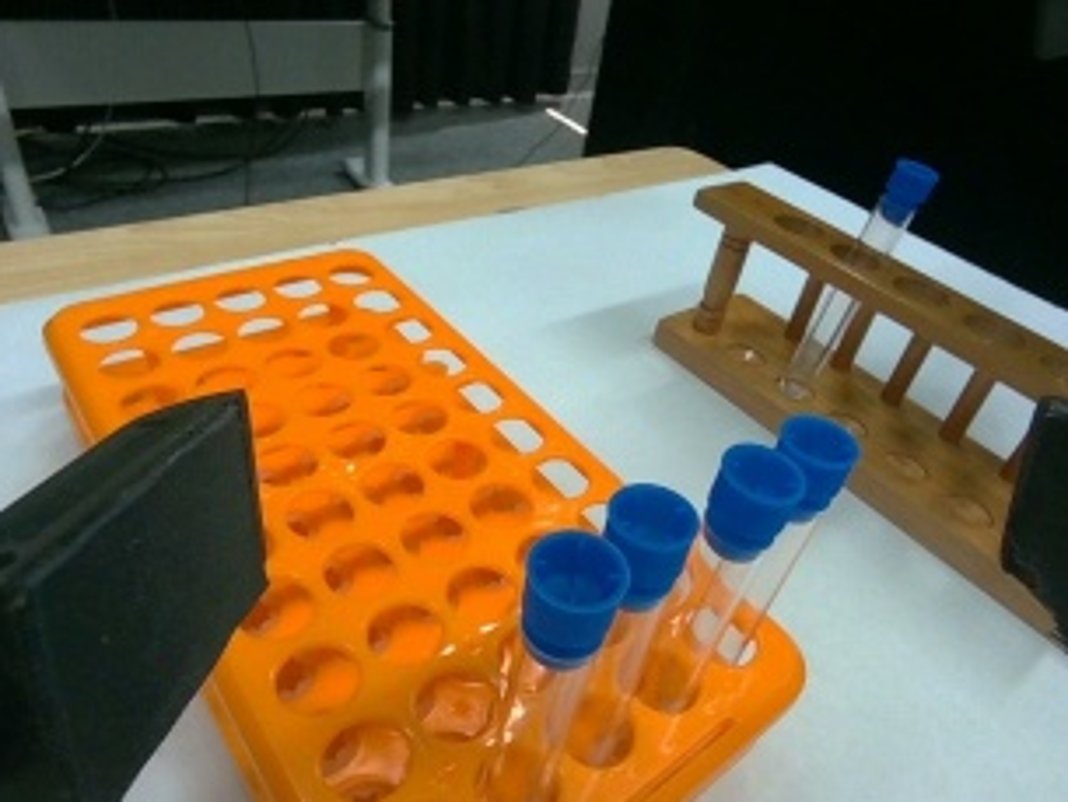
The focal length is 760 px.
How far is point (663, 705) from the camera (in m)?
0.177
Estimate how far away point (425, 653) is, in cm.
18.4
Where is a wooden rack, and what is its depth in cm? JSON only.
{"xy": [933, 481], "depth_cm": 31.9}
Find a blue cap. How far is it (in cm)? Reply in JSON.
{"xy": [579, 565], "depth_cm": 12.4}
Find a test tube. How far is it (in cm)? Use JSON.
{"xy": [912, 176], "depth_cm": 28.7}
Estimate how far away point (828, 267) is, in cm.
30.7
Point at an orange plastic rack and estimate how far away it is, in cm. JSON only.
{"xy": [421, 471], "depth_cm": 22.7}
